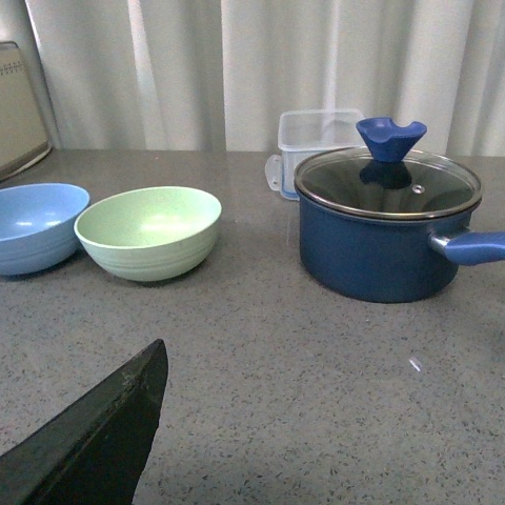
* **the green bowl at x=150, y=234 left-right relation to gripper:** left
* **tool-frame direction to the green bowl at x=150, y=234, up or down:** down
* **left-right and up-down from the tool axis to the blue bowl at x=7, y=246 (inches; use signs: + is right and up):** -10, -4
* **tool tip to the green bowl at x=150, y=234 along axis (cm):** 32
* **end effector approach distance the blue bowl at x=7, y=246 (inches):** 9
